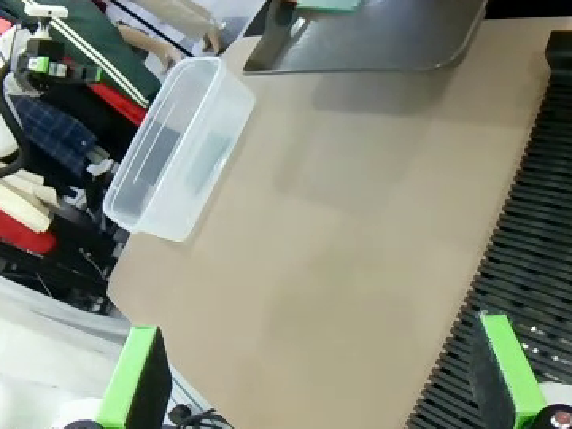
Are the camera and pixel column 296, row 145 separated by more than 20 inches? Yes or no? yes
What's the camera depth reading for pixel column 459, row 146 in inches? 24
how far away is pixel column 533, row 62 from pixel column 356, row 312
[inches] 13
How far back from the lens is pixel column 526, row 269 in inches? 19
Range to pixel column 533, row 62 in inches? 23
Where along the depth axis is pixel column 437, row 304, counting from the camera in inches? 22
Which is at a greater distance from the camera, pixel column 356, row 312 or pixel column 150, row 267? pixel column 150, row 267
